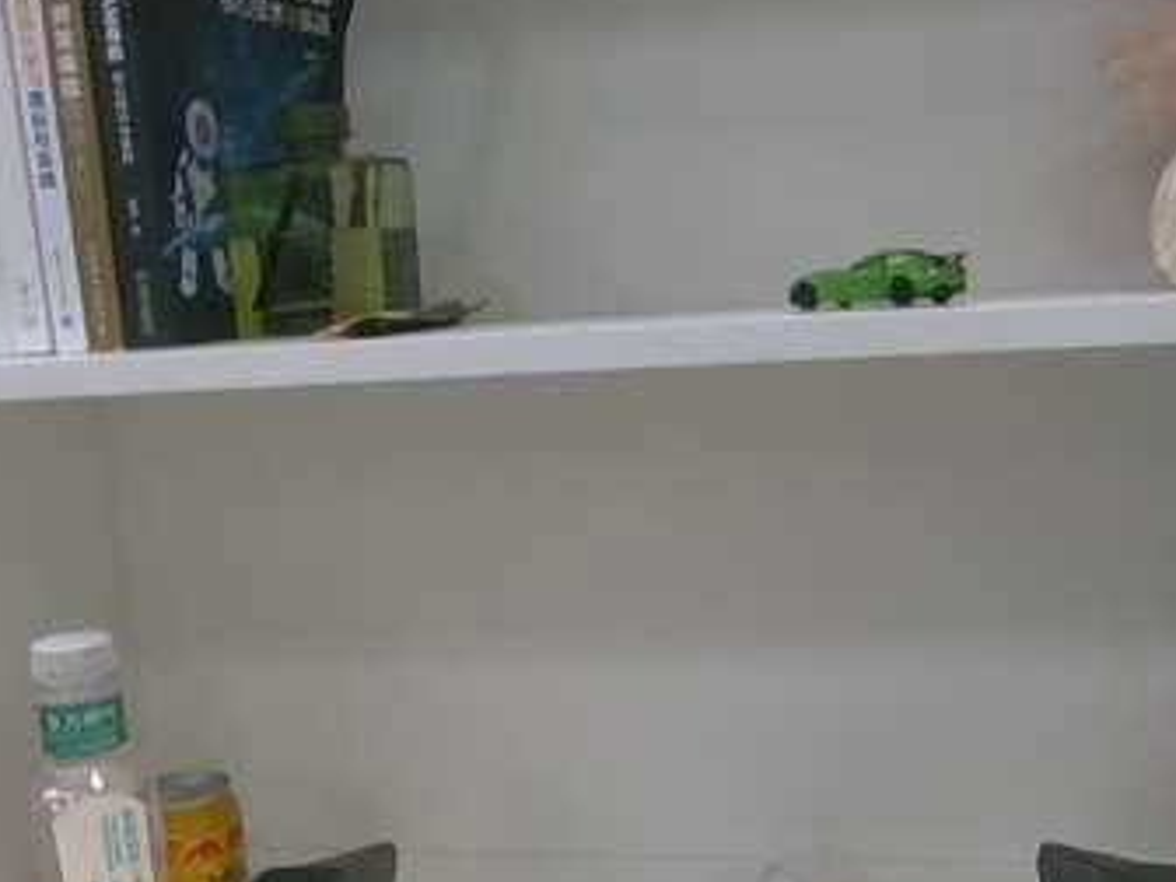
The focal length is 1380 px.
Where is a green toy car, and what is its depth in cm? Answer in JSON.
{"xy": [883, 278], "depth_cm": 59.8}
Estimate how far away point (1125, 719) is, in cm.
80.8
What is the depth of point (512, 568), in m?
0.86
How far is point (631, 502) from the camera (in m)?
0.84
